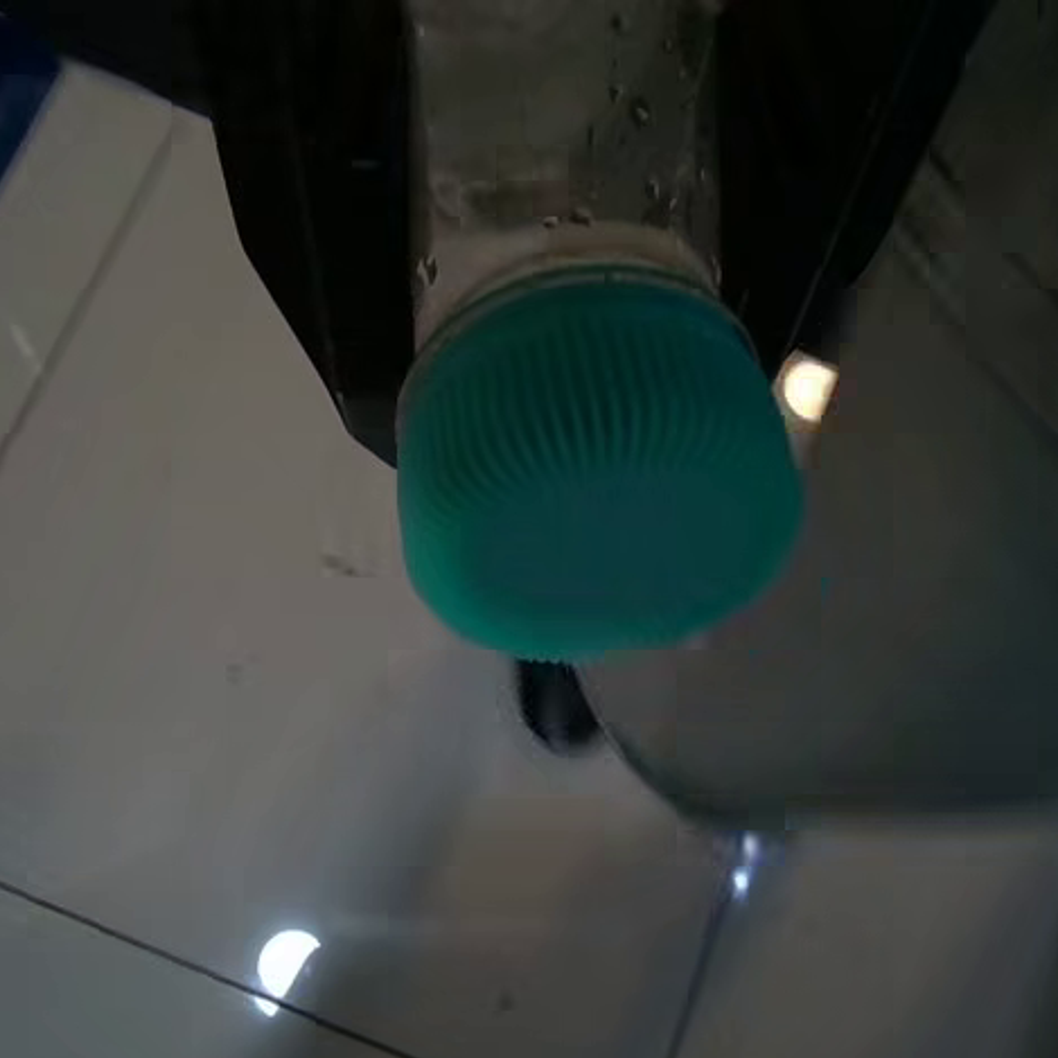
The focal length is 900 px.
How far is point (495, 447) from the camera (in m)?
0.064
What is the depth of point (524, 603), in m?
0.072
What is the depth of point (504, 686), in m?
0.588
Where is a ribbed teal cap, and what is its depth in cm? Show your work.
Position in the image: (603, 486)
Endpoints: (400, 496), (783, 434)
Size in pixels = sqrt((783 - 400)^2 + (496 - 434)^2) = 388 px
Physical size: about 2.9 cm
Depth = focal length * physical size / size in pixels = 900 * 2.9 / 388 = 6.7 cm
